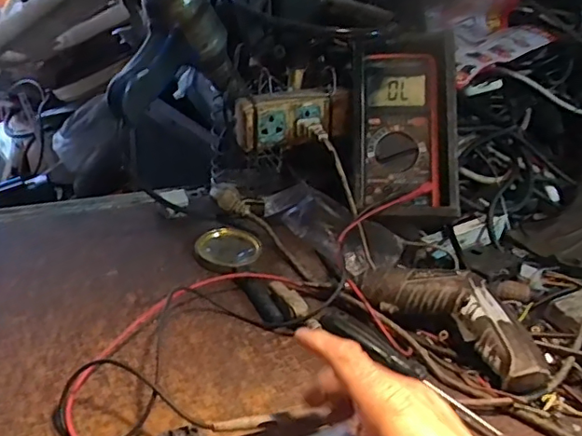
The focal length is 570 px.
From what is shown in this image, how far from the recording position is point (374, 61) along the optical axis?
64.1 cm

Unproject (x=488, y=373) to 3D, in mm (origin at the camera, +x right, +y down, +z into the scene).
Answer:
(169, 133, 489)

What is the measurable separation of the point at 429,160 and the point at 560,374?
24.0cm

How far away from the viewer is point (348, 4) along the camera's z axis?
0.58m

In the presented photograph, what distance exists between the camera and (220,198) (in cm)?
63.7

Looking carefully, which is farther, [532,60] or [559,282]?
[532,60]

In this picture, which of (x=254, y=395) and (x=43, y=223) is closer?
(x=254, y=395)

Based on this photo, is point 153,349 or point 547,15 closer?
point 153,349

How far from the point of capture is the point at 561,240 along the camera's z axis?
0.66 meters

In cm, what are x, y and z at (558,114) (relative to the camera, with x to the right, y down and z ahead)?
(40.4, -15.7, 86.5)

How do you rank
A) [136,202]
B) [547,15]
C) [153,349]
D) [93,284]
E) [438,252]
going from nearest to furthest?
[153,349] < [93,284] < [438,252] < [136,202] < [547,15]

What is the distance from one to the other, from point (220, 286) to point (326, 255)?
4.86 inches

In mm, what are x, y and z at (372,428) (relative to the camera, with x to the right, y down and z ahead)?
(46, 118, 322)

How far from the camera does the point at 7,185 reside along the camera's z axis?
1810mm

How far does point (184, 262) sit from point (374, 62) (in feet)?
0.99

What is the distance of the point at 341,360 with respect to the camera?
346 mm

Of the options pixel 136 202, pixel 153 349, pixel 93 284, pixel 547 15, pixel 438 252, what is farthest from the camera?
pixel 547 15

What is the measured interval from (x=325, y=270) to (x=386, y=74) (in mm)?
229

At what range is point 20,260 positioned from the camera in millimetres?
552

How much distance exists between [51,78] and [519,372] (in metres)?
2.03

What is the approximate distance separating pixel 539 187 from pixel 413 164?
0.24m

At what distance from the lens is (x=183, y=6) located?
533 millimetres

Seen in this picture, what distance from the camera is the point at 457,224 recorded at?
64.4cm
